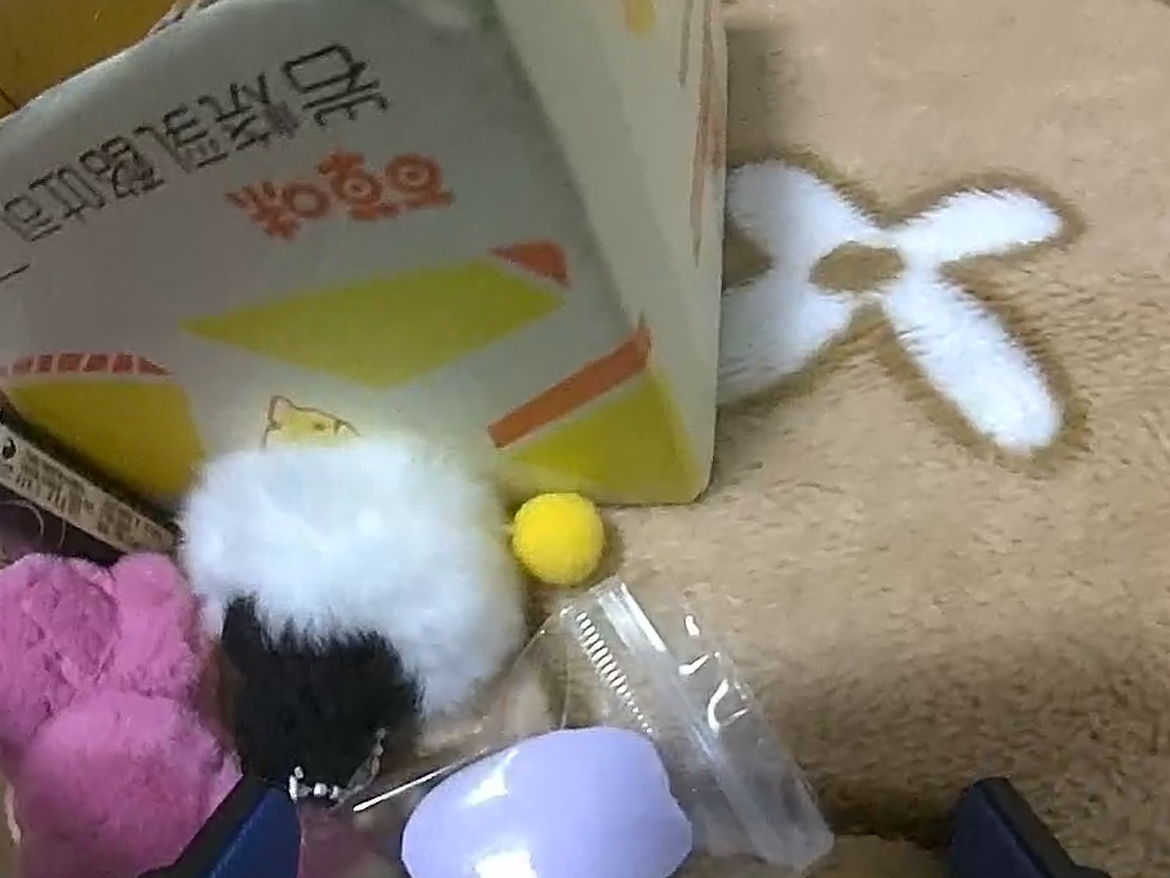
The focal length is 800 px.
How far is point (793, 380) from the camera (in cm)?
14.4
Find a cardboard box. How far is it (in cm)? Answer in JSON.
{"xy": [416, 176], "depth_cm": 7.0}
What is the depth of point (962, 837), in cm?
10.5
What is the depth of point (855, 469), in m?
0.135
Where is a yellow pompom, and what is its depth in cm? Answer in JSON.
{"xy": [559, 532], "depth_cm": 13.1}
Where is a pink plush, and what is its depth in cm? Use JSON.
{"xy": [79, 672], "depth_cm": 12.3}
